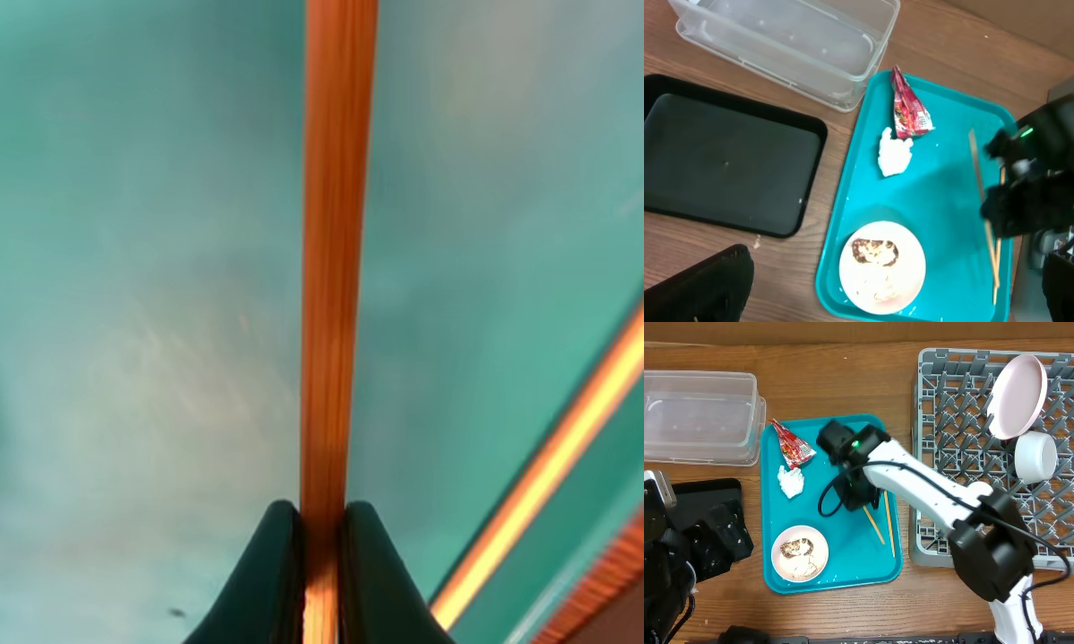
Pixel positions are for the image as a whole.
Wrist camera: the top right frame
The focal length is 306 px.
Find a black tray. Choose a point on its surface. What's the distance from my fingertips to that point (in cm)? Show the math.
Where the fingertips would meet: at (896, 261), depth ≈ 9.5 cm
Black tray: at (705, 153), depth ≈ 44.5 cm
Ahead = object depth - fingertip depth = 44.5 - 9.5 = 35.0 cm
Right of the fingertips ≈ -28.4 cm
Down from the fingertips ≈ -3.5 cm
Straight-line distance = √(ahead² + right² + down²) = √(35.0² + (-28.4)² + (-3.5)²) = 45.2 cm
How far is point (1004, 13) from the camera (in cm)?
66.5
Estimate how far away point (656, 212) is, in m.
0.405
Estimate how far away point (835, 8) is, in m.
0.572
